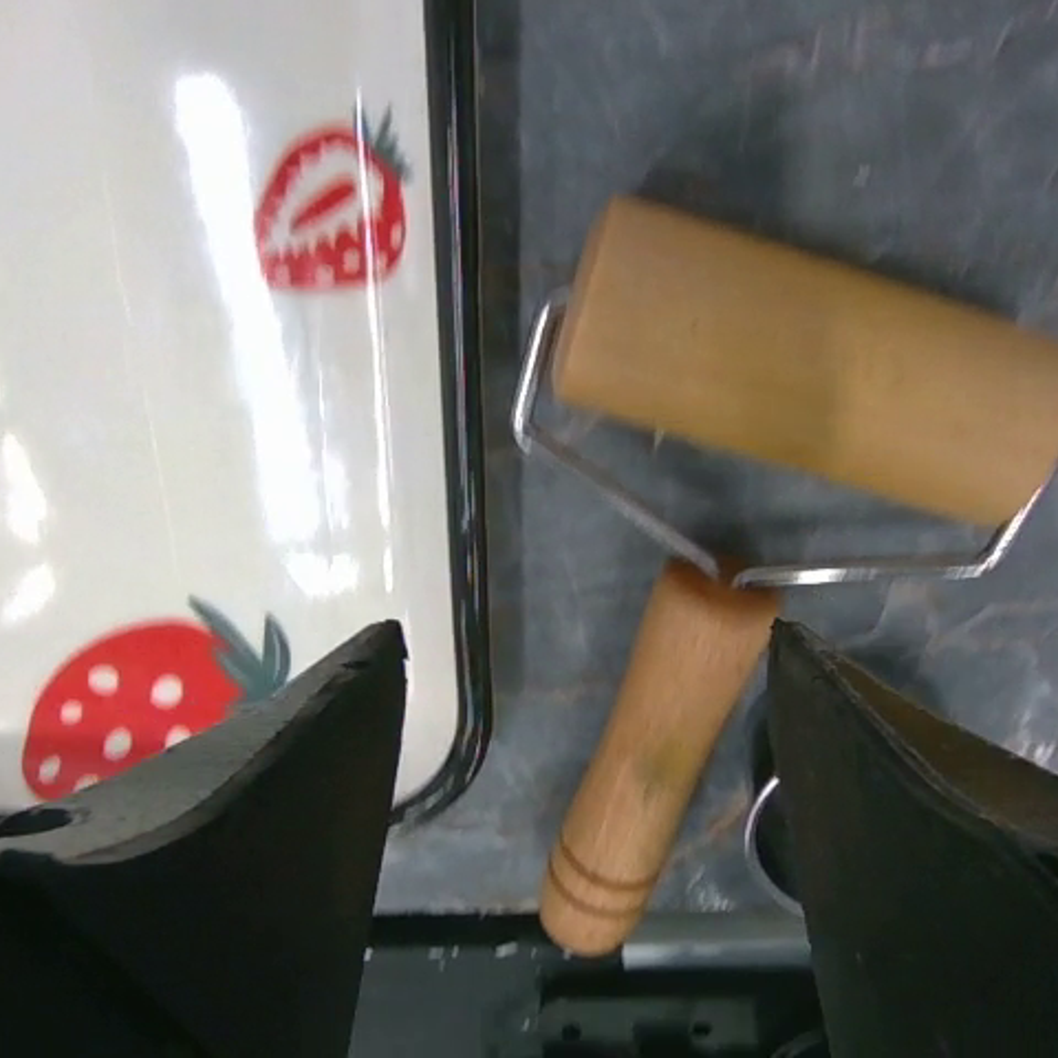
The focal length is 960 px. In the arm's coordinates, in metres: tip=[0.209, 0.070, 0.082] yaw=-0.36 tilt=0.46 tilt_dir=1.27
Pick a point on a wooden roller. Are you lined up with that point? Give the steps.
Wooden roller: pixel (812, 364)
Spot straight below the gripper: (601, 463)
Error right in the image ≈ 0.039 m
Error up in the image ≈ 0.033 m
Image right, in the arm's axes = (cos(yaw), sin(yaw)) = (cos(-0.36), sin(-0.36)) = (0.936, -0.352)
Image up, in the arm's axes = (-sin(yaw), cos(yaw)) = (0.352, 0.936)
Move = error right · image right + error up · image up = 0.039 · (0.936, -0.352) + 0.033 · (0.352, 0.936) = (0.048, 0.017) m
Target = tip + move = (0.209, 0.070) + (0.048, 0.017) = (0.257, 0.087) m
Distance to move = √(0.048² + 0.017²) = 0.051 m
Lined up (within 0.02 m)? 0.051 ≥ 0.02, so no
